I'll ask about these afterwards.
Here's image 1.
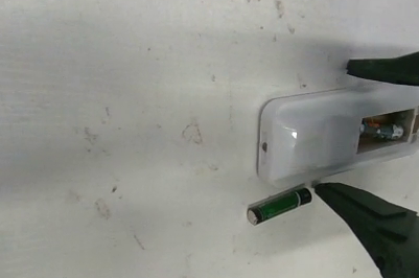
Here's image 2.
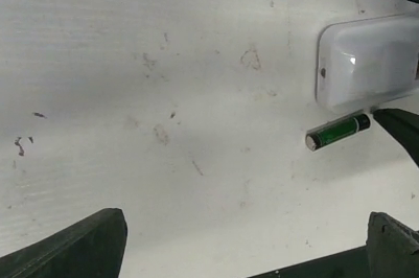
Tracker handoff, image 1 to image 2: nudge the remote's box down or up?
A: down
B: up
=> B
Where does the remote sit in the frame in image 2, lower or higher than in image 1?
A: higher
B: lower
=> A
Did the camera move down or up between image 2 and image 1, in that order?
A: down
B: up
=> B
